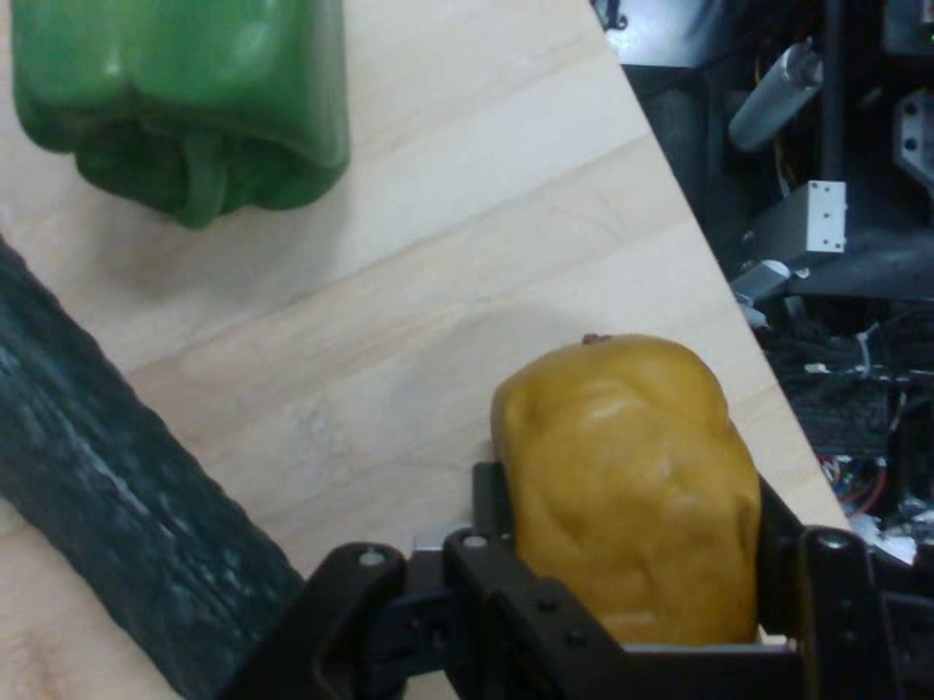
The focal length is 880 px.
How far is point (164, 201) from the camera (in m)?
0.209
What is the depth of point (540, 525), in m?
0.160
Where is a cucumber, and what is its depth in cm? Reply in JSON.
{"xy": [104, 512], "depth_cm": 18.7}
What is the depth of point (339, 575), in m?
0.129
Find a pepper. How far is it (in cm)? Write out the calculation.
Pixel: (181, 95)
Edges: (18, 114), (346, 114)
Size in pixels = 346 - 18 = 328 px
Physical size ≈ 6.6 cm
Depth = focal length × physical size / size in pixels = 880 × 6.6 / 328 = 17.7 cm
